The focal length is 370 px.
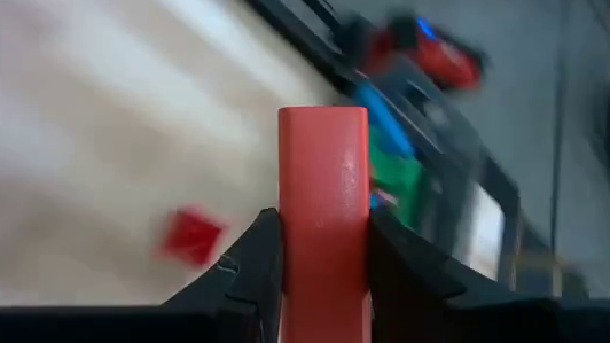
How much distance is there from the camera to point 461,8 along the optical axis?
2.440 m

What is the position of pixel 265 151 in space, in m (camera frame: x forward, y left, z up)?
(0.306, 0.033, 0.016)

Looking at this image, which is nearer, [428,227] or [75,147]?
[75,147]

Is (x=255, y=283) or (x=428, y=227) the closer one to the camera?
(x=255, y=283)

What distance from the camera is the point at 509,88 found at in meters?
2.620

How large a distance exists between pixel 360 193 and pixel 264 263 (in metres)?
0.034

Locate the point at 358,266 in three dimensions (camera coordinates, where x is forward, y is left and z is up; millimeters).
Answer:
(93, -13, -24)

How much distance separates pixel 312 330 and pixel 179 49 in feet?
0.810

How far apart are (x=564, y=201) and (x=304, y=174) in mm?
3306

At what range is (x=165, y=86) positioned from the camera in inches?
10.47

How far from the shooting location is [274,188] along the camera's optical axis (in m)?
0.304

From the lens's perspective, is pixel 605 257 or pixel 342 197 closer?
pixel 342 197

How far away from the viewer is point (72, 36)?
235 millimetres

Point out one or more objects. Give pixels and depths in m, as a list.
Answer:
- red bar [325,207]: 0.093 m

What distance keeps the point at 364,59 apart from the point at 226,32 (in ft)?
0.430

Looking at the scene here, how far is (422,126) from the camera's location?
0.351 m

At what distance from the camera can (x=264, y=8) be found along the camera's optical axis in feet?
1.065

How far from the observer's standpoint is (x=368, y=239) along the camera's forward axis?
0.094 metres
